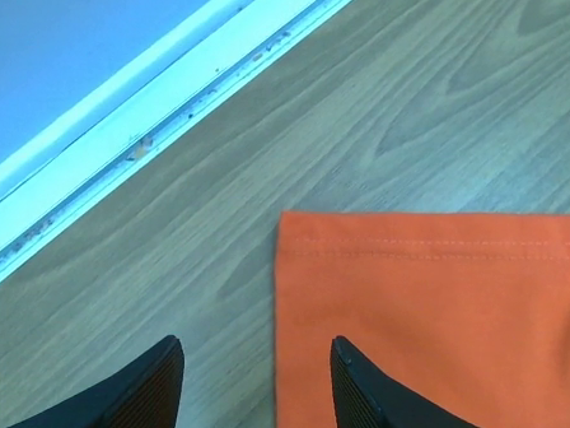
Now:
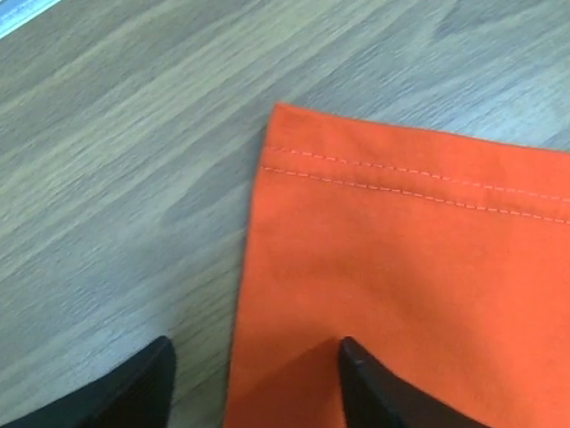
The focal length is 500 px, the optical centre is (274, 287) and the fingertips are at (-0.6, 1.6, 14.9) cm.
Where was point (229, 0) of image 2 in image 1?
[242, 154]
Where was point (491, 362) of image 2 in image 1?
[457, 361]
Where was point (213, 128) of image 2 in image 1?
[241, 233]
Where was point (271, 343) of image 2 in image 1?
[301, 370]
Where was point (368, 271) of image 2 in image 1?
[359, 310]
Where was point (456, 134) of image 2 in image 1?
[401, 212]
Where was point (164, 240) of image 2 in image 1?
[219, 310]
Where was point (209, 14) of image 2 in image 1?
[230, 164]
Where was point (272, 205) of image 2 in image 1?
[288, 276]
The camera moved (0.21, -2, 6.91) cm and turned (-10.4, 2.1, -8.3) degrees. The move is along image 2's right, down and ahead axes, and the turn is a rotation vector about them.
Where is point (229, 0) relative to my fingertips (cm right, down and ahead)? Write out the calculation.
Match in image 1: (242, 154)
Lens distortion: small
With the camera's turn undone = (242, 154) rotated by (10.4, -2.1, 8.3) degrees = (249, 46)
Shift in y = 46 − 0 = 46 px
Pixels from centre = 46 − 287 = -241 px
Depth = (focal length × move down − pixels from centre × move ahead) / shift = (500 × (-2) − (-241) × 6.91) / 46 = (-1000 − (-1665.31)) / 46 = 665.31 / 46 = 14.5 cm
Right of the camera = (x − centre x) × depth / focal length = (229 − 274) × 14.5 / 500 = -1.3 cm
Down from the camera = (y − centre y) × depth / focal length = (0 − 287) × 14.5 / 500 = -8.3 cm
Offset = (right, down, depth) − fingertips = (-1.3, -8.3, 14.5) − (-0.6, 1.6, 14.9) = (-0.7, -9.9, -0.4) cm
Is that point where the fingertips would close? no
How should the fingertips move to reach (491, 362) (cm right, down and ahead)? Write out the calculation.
Match in image 1: (457, 361)
Lens distortion: small
With the camera's turn undone = (457, 361) rotated by (10.4, -2.1, 8.3) degrees = (428, 293)
Shift in y = 293 − 362 = -69 px
Pixels from centre = 293 − 287 = 6 px
Depth = (focal length × move down − pixels from centre × move ahead) / shift = (500 × (-2) − 6 × 6.91) / (-69) = (-1000 − 41.46) / (-69) = -1041.46 / (-69) = 15.1 cm
Right of the camera = (x − centre x) × depth / focal length = (491 − 274) × 15.1 / 500 = 6.6 cm
Down from the camera = (y − centre y) × depth / focal length = (362 − 287) × 15.1 / 500 = 2.3 cm
Offset = (right, down, depth) − fingertips = (6.6, 2.3, 15.1) − (-0.6, 1.6, 14.9) = (7.2, 0.7, 0.2) cm
Is that point where the fingertips would close? no
